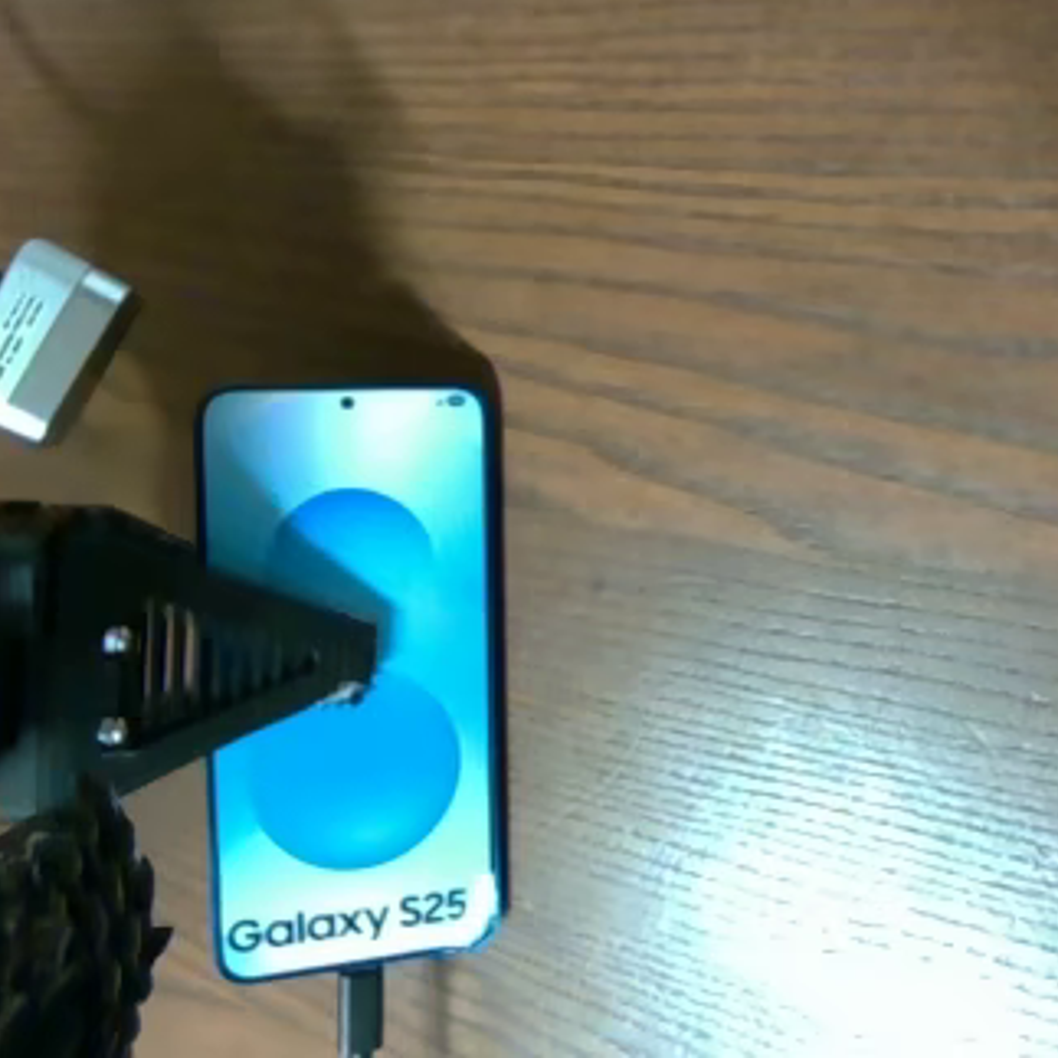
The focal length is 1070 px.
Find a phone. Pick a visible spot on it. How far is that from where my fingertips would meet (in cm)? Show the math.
Where the fingertips would meet: pixel (626, 854), depth: about 9.5 cm
Phone: pixel (352, 470), depth: about 27.8 cm
Ahead = object depth - fingertip depth = 27.8 - 9.5 = 18.3 cm
Right of the fingertips: about -7.2 cm
Down from the fingertips: about -3.3 cm
Distance = sqrt(ahead^2 + right^2 + down^2) = sqrt(18.3^2 + (-7.2)^2 + (-3.3)^2) = 19.9 cm
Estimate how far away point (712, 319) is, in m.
0.27
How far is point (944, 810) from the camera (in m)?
0.25
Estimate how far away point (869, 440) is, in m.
0.25
